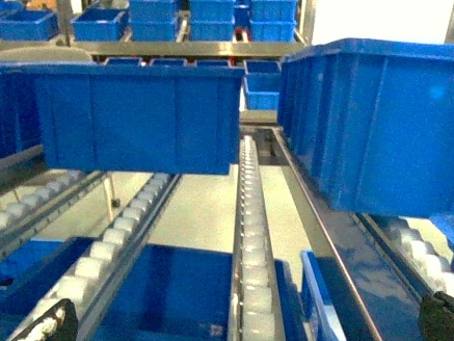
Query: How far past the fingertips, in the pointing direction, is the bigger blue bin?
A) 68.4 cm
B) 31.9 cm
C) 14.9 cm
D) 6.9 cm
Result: B
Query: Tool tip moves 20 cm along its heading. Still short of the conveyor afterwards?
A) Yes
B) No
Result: A
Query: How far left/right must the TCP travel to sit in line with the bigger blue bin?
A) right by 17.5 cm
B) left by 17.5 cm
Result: A
